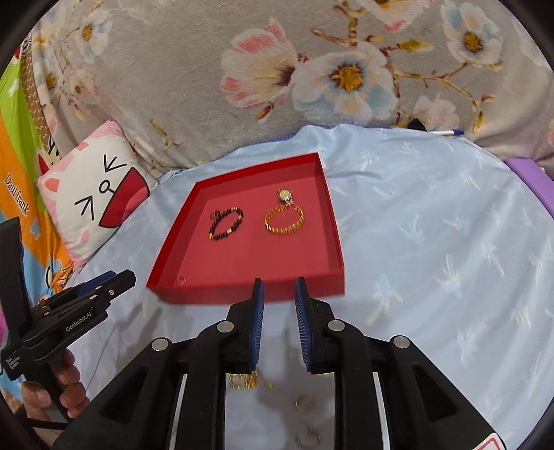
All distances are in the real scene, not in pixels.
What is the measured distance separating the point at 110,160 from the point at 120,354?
1.647 ft

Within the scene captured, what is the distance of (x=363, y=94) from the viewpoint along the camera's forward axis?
0.349m

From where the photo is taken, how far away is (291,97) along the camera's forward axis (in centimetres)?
38.8

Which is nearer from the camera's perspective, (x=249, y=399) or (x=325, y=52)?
(x=249, y=399)

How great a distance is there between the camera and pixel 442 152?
0.286 meters

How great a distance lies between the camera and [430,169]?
0.928ft

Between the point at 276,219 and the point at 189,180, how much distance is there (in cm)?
29.3

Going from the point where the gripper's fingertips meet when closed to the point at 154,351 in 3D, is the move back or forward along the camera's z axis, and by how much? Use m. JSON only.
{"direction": "back", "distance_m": 0.071}

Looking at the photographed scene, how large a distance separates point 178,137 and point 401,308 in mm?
597

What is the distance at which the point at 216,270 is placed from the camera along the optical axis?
0.949 feet

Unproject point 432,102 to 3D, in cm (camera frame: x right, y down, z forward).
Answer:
(33.3, -28.2, 30.6)

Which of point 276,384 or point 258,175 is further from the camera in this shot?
point 258,175

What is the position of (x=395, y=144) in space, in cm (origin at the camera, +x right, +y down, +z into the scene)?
(22.0, -16.6, 33.6)

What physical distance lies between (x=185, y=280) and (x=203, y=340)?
9.78 inches

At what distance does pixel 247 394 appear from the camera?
0.163 metres

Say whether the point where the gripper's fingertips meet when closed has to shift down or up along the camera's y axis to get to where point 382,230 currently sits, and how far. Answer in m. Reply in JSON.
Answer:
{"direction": "up", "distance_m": 0.039}

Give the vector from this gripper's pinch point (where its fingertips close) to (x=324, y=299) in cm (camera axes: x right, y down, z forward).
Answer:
(4.8, 3.4, 8.9)

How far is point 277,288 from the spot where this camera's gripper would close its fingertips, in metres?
0.079

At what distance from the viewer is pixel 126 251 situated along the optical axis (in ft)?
1.285

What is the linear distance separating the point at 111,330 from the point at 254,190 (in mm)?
366

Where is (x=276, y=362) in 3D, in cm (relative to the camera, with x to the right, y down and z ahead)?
(-0.2, 12.7, 18.3)

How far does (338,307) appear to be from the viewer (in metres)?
0.208

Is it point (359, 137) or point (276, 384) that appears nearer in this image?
point (276, 384)

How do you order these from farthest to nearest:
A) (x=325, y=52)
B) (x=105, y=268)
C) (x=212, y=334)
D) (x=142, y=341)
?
1. (x=105, y=268)
2. (x=325, y=52)
3. (x=142, y=341)
4. (x=212, y=334)

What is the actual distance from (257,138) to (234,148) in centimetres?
7.3

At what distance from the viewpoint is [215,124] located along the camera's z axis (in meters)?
0.459

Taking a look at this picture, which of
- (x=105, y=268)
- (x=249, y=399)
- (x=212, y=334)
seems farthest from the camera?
(x=105, y=268)
